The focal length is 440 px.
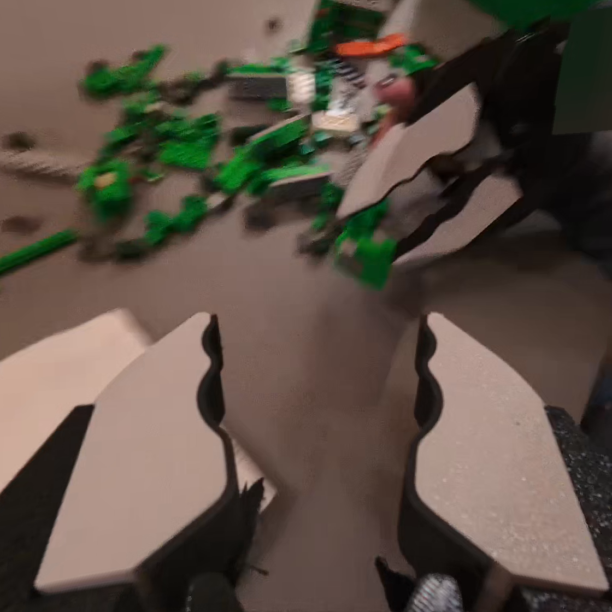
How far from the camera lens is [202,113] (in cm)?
36.4

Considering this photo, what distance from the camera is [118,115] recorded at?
0.34 m

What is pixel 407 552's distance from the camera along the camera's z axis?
74 mm

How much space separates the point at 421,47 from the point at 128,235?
0.33 metres

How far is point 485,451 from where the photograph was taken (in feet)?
0.25

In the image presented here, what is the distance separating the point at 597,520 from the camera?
64mm

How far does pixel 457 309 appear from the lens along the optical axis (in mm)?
325

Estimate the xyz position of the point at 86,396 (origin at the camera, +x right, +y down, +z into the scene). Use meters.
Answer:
(-0.112, 0.048, 0.225)

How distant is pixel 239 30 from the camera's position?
1.388 ft

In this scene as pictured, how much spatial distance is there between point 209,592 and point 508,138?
0.888 feet

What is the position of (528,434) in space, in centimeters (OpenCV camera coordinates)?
(4.3, 2.5, 8.1)

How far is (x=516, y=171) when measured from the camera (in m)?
0.26

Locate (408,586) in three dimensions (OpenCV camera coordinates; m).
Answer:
(0.056, 0.153, 0.224)

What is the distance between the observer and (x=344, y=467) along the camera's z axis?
0.820ft
